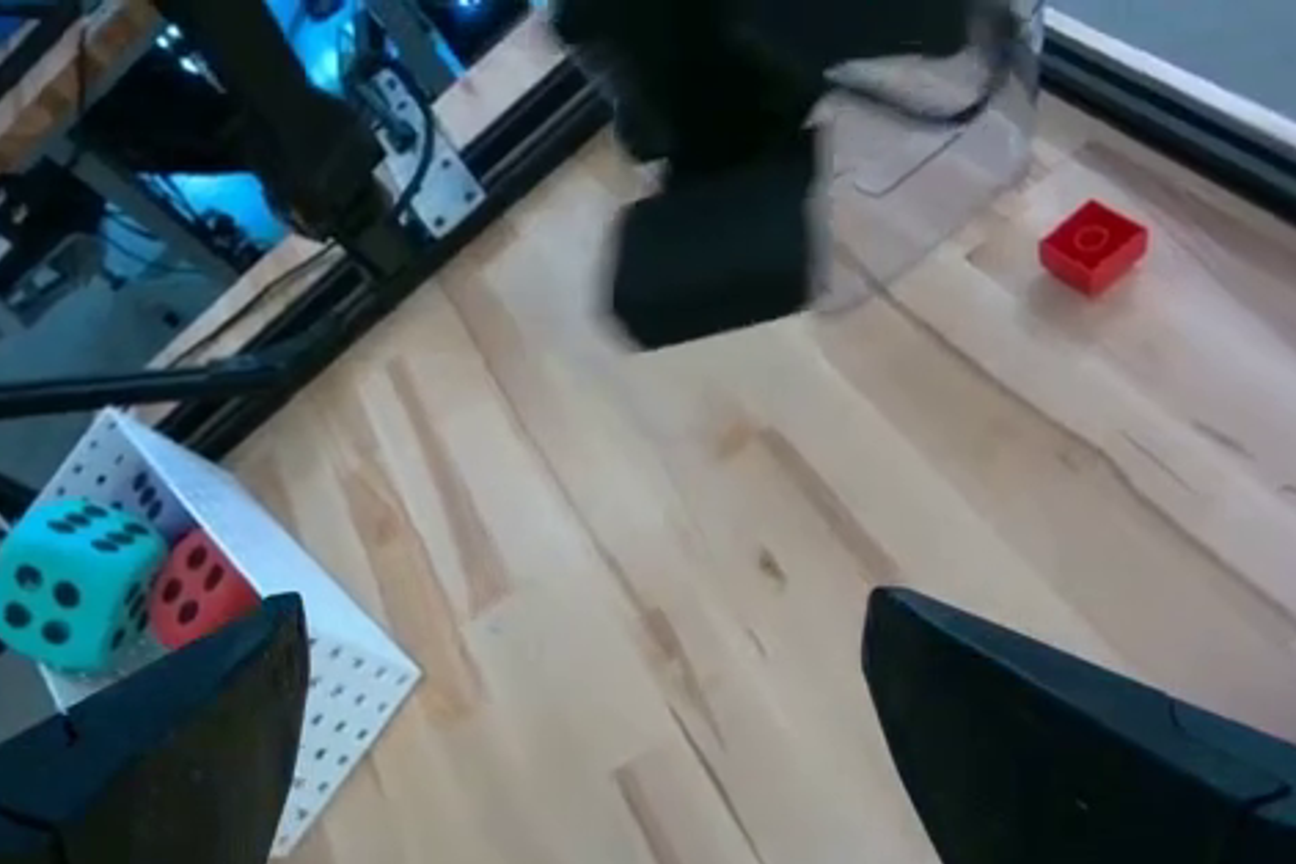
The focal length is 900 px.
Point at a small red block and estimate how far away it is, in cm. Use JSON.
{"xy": [1096, 243], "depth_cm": 42.5}
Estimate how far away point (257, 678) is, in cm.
8.7
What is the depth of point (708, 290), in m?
0.249
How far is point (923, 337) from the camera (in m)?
0.468
